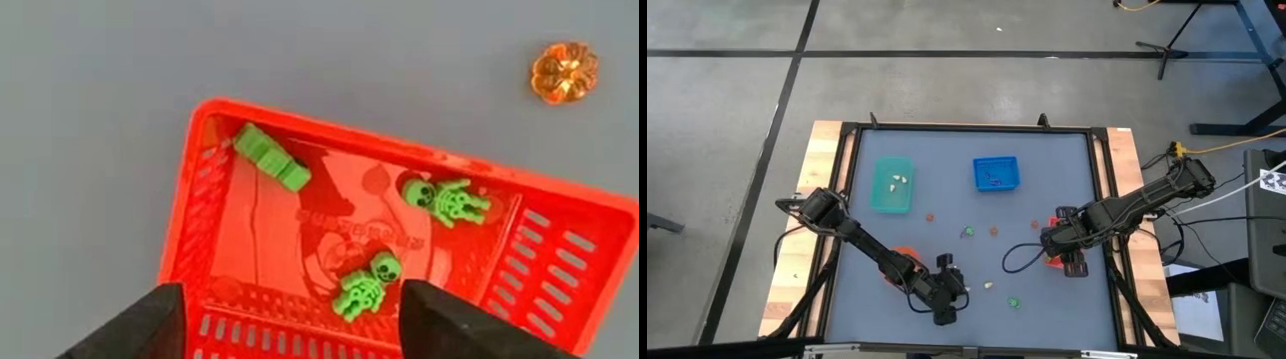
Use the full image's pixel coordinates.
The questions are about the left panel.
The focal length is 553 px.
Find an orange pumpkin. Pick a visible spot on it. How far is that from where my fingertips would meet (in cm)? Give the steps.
Where the fingertips would meet: pixel (293, 317), depth ≈ 10.9 cm
Orange pumpkin: pixel (565, 73), depth ≈ 20.8 cm
Ahead = object depth - fingertip depth = 20.8 - 10.9 = 9.9 cm
Right of the fingertips ≈ 11.3 cm
Down from the fingertips ≈ -7.5 cm
Straight-line distance = √(ahead² + right² + down²) = √(9.9² + 11.3² + (-7.5)²) = 16.8 cm
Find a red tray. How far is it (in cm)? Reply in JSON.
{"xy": [227, 260], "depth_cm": 24.4}
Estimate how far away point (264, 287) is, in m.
0.25
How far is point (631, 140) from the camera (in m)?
0.22
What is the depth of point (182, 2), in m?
0.21
